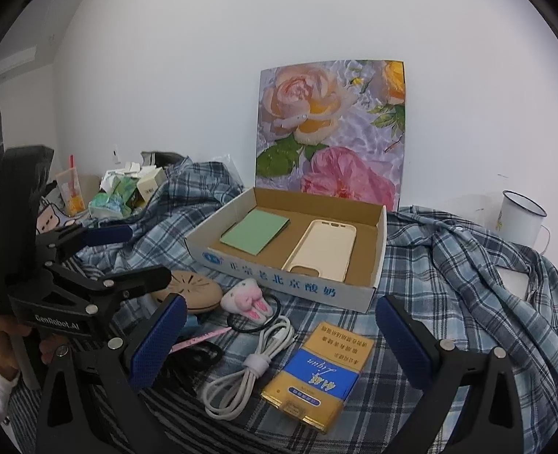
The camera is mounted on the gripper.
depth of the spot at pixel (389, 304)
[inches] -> 4 inches
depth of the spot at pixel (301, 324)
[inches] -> 8 inches
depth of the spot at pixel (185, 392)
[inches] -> 5 inches
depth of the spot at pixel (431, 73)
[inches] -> 10 inches
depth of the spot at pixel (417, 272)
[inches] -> 10 inches
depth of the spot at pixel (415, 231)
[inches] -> 11 inches
